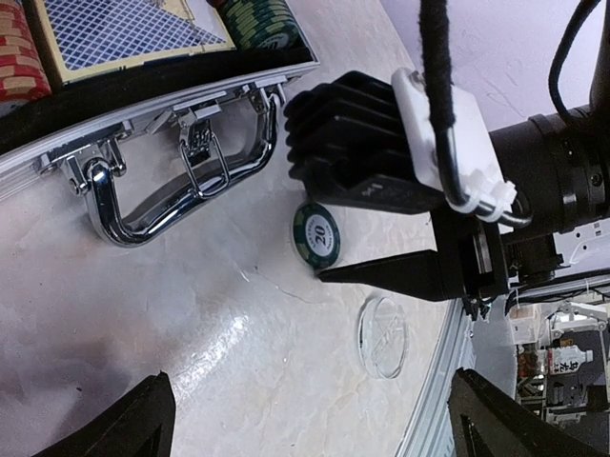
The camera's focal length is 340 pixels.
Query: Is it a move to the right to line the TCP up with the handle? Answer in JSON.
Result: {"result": false}
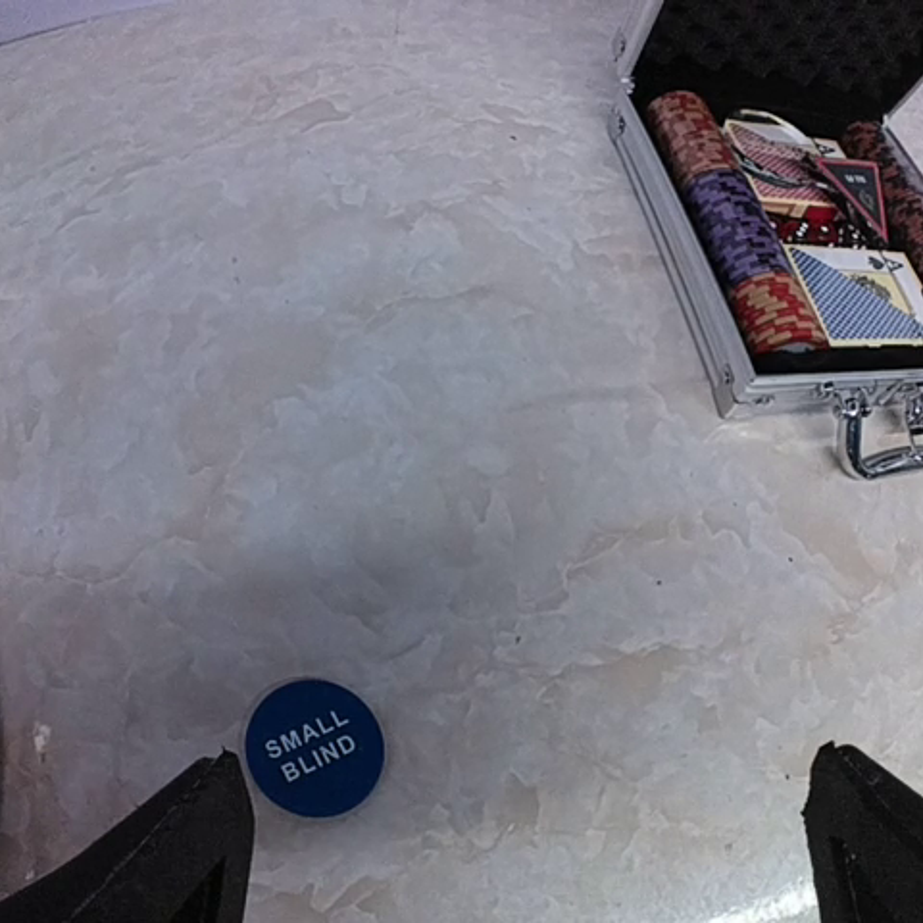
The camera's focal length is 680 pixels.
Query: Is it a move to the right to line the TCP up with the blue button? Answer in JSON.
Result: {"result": false}
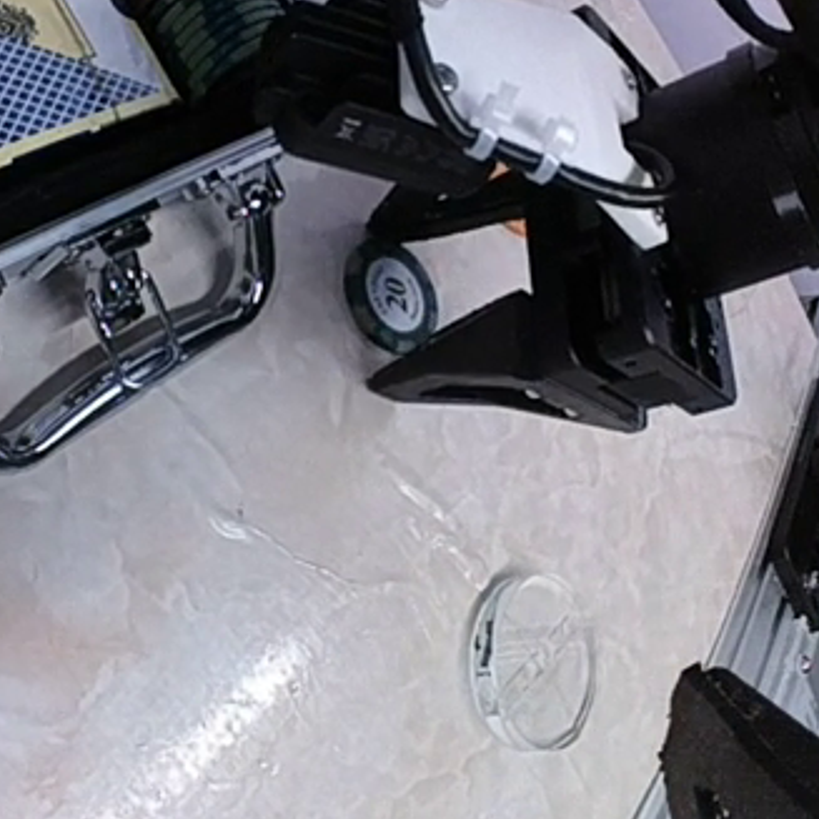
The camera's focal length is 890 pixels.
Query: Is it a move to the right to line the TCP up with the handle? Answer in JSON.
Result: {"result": false}
